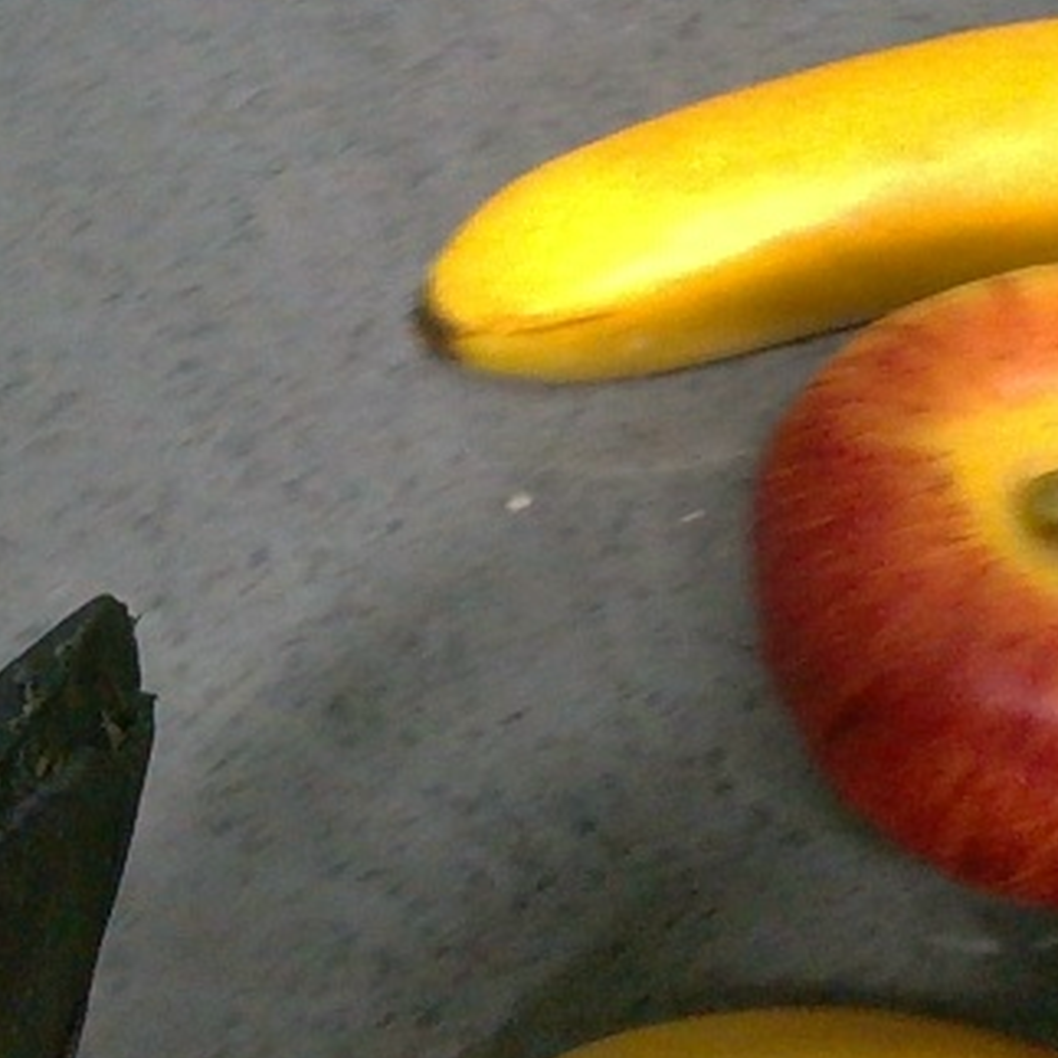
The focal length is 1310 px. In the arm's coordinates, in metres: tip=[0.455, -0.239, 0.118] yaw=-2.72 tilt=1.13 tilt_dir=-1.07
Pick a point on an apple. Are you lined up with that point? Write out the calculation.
Apple: at (1026, 496)
Going straight down, the gripper lands at: (706, 876)
Gap right in the image ≈ 0.037 m
Gap up in the image ≈ 0.021 m
Image right, in the arm's axes = (cos(yaw), sin(yaw)) = (cos(-2.72), sin(-2.72)) = (-0.912, -0.409)
Image up, in the arm's axes = (-sin(yaw), cos(yaw)) = (0.409, -0.912)
Move = gap right × image right + gap up × image up = 0.037 × (-0.912, -0.409) + 0.021 × (0.409, -0.912) = (-0.025, -0.034) m
Target = tip + move = (0.455, -0.239) + (-0.025, -0.034) = (0.430, -0.273) m
Distance to move = √((-0.025)² + (-0.034)²) = 0.042 m
Lined up (within 0.02 m)? 0.042 ≥ 0.02, so no
